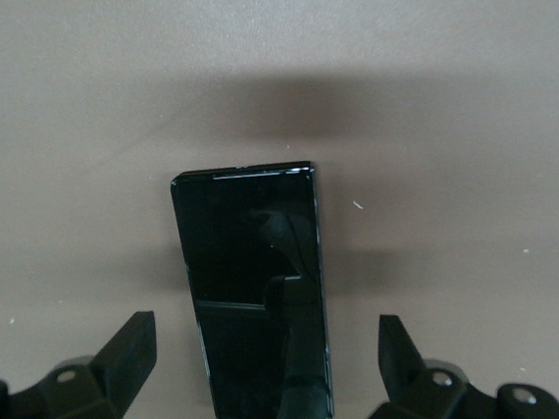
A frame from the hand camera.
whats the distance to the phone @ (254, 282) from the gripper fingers The phone @ (254, 282) is 3.8 centimeters away.
